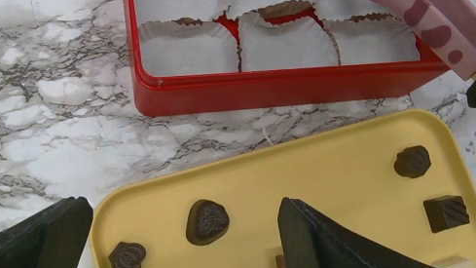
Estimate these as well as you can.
Operator: Give me the range from the camera to the object located at column 207, row 221. Answer in cm. Answer in JSON.
Robot: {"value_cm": 26.5}
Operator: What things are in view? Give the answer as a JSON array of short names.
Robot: ["red box", "white paper liners", "yellow tray", "dark brown chocolates", "marbled surface", "black gripper fingers", "pink object with darker spots"]
Operator: will need to grip the object located at column 207, row 221, how wide is it
Answer in cm. Answer in JSON.
Robot: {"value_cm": 3.0}
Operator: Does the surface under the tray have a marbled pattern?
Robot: Yes, it does.
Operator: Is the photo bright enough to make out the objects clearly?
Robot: Yes, it's well lit.
